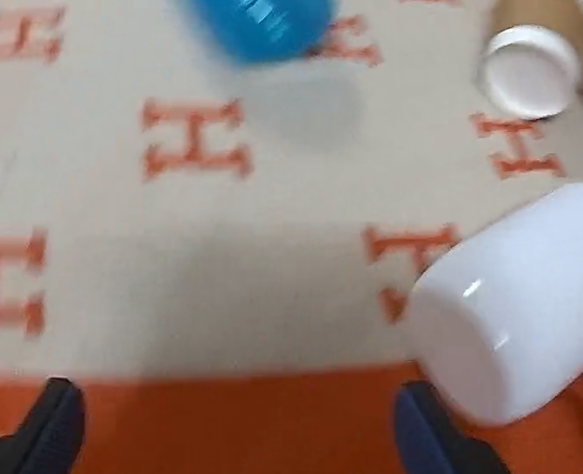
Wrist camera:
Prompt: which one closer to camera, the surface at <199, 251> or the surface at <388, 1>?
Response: the surface at <199, 251>

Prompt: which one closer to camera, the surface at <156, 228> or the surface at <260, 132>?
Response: the surface at <156, 228>

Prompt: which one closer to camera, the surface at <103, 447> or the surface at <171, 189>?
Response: the surface at <103, 447>

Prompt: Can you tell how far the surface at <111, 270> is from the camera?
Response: 19.3 cm

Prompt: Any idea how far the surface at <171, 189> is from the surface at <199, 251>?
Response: 3.2 cm

